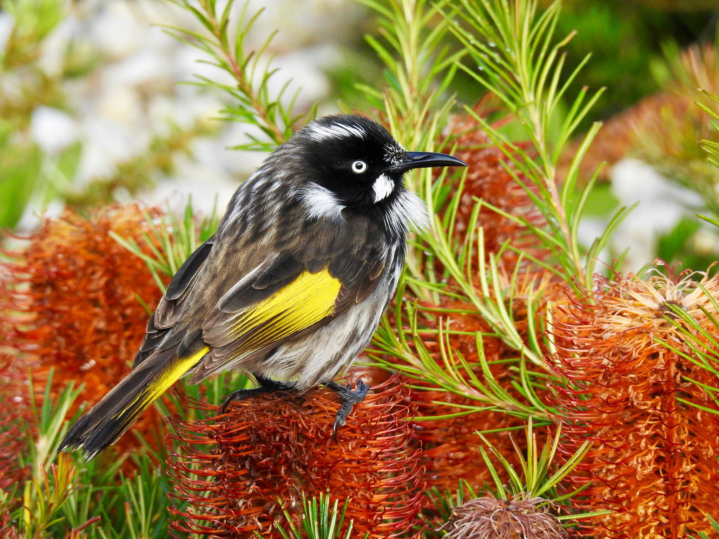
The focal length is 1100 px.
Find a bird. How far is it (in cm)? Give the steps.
Position in the image: (282, 278)
Edges: (90, 459), (426, 152)
Size in pixels = sqrt((426 - 90)**2 + (459 - 152)**2) = 455 px
Physical size ~ 13.2 cm
Distance from the camera = focal length * physical size / size in pixels = 1100 * 13.2 / 455 = 31.9 cm
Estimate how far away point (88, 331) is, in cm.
30.0
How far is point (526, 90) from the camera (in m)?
0.280
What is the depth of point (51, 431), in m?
0.278
